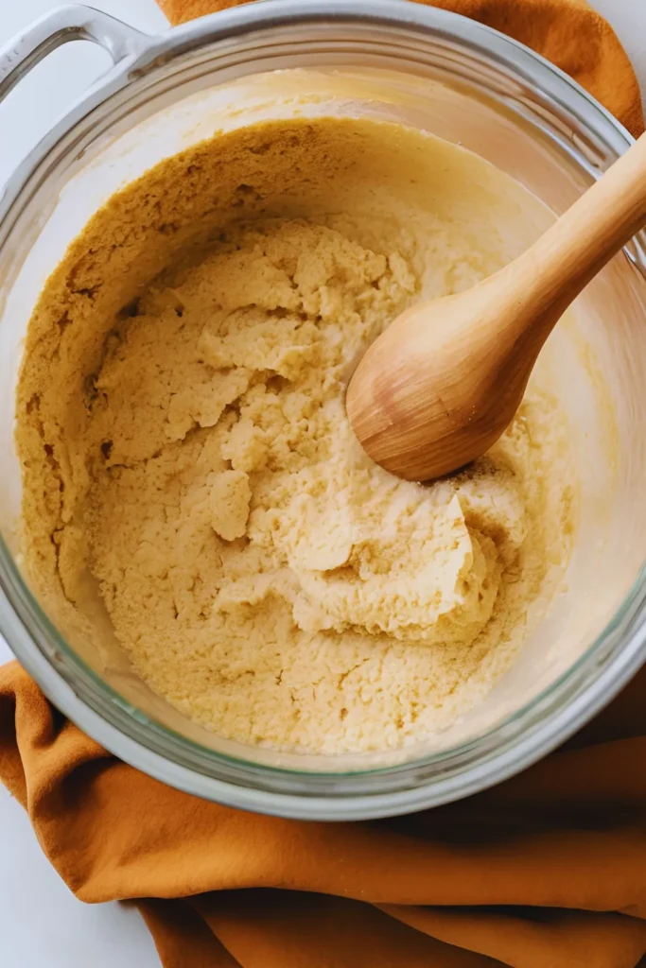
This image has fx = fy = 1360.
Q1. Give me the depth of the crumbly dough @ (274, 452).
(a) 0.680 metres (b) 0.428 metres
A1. b

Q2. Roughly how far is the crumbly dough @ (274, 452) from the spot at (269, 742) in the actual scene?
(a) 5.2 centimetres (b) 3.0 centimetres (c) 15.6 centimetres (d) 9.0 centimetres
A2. d

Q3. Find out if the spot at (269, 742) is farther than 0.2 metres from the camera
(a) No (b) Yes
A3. b

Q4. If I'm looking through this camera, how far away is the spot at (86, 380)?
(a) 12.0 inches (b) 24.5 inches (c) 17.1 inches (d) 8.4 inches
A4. c

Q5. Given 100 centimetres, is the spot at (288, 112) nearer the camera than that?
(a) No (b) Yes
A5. b

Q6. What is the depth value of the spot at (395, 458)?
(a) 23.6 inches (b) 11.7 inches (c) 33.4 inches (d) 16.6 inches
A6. d

